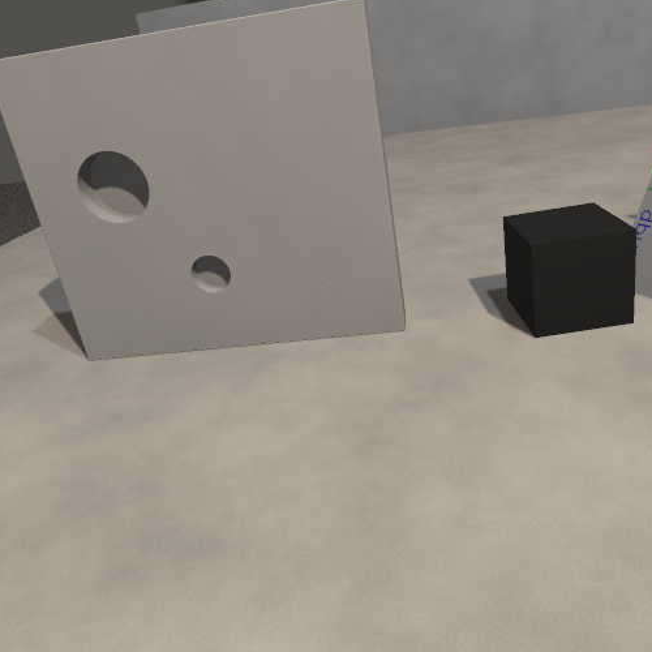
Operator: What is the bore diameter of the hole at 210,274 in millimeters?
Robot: 23
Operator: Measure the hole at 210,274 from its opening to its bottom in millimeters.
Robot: 9
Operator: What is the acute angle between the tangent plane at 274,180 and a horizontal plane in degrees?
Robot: 90
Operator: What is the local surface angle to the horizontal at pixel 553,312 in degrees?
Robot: 90
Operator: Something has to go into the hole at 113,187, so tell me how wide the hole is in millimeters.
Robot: 40
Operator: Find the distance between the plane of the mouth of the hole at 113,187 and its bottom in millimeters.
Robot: 16
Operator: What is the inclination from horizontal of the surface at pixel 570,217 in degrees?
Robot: 0
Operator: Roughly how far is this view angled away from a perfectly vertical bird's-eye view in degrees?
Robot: 64
